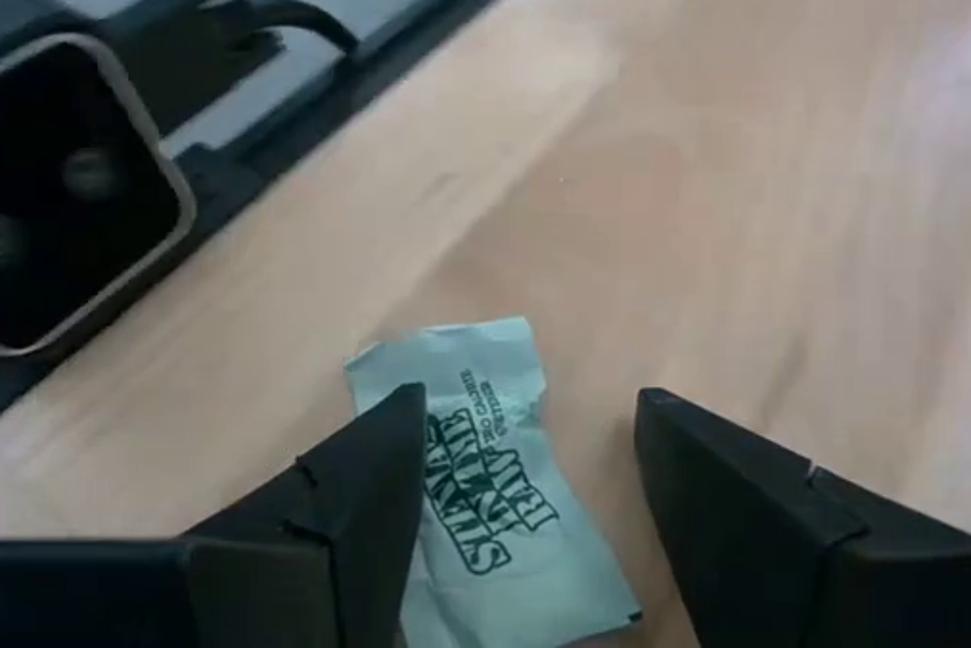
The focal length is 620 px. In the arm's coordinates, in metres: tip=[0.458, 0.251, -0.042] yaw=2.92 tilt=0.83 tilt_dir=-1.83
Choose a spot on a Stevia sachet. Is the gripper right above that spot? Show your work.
Stevia sachet: at (495, 474)
Going straight down, the gripper lands at: (527, 416)
Gap right in the image ≈ -0.006 m
Gap up in the image ≈ -0.011 m
Image right, in the arm's axes = (cos(yaw), sin(yaw)) = (cos(2.92), sin(2.92)) = (-0.976, 0.220)
Image up, in the arm's axes = (-sin(yaw), cos(yaw)) = (-0.220, -0.976)
Move = gap right × image right + gap up × image up = -0.006 × (-0.976, 0.220) + (-0.011) × (-0.220, -0.976) = (0.008, 0.009) m
Goal = tip + move = (0.458, 0.251) + (0.008, 0.009) = (0.466, 0.260) m
Length of the move = √(0.008² + 0.009²) = 0.012 m
Lined up (within 0.02 m)? 0.012 < 0.02, so yes
